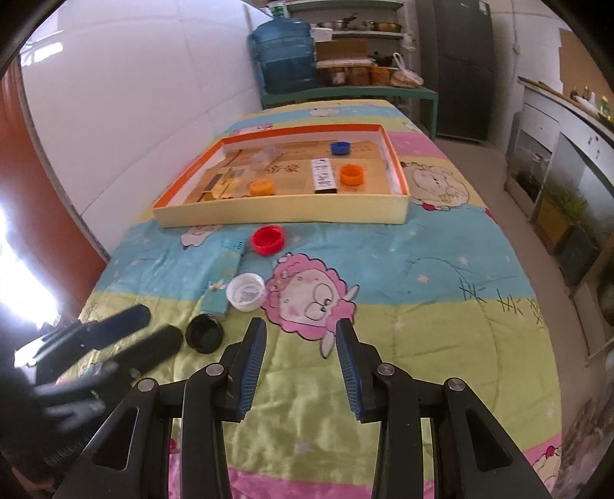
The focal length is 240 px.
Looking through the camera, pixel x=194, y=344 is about 16cm away.
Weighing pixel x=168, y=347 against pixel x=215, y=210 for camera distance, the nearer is pixel x=168, y=347.
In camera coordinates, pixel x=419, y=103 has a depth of 170cm.
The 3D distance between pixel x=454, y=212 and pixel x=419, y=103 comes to 231cm.
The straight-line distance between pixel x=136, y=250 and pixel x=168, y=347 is 21cm.
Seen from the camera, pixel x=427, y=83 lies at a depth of 136cm.
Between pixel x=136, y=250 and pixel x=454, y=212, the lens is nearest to pixel x=454, y=212.
